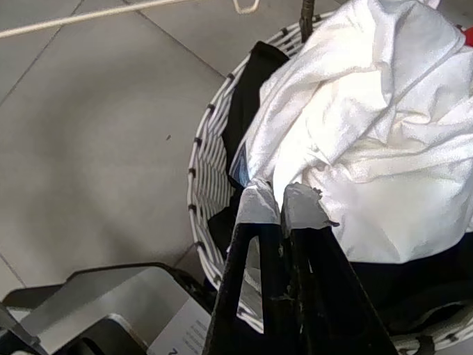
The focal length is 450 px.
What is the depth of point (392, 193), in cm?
36.1
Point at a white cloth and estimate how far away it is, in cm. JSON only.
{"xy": [369, 130], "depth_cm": 32.6}
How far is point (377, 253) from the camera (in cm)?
39.3
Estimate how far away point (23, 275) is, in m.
0.969
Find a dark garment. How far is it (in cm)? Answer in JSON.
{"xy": [268, 57], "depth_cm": 50.5}
